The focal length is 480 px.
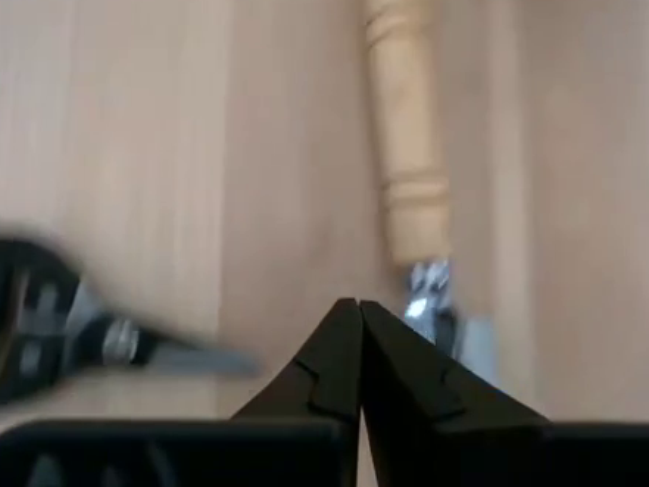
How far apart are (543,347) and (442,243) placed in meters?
0.048

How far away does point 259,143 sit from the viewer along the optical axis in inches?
5.67

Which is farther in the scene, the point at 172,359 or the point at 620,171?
the point at 620,171

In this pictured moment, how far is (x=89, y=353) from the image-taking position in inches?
4.83

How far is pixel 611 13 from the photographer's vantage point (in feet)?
0.543

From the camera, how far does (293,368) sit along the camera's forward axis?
0.072 metres

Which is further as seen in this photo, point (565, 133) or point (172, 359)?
point (565, 133)

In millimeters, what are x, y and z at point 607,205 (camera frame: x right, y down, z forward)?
(91, -12, 155)

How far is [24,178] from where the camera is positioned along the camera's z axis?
134mm

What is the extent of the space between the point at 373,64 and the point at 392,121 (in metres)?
0.021

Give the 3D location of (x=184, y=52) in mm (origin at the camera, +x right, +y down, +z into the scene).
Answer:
(-43, -59, 145)

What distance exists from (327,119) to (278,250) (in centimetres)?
4.3

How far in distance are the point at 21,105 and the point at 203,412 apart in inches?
4.07

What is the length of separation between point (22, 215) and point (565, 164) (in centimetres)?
16.6

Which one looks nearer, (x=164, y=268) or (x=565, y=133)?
(x=164, y=268)

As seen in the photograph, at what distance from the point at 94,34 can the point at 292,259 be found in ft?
0.298

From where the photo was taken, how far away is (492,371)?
0.139m

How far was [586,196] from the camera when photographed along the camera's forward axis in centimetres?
15.5

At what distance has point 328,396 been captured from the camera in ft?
0.208

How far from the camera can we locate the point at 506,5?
161mm

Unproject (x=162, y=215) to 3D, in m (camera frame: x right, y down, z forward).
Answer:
(-0.047, -0.008, 0.138)
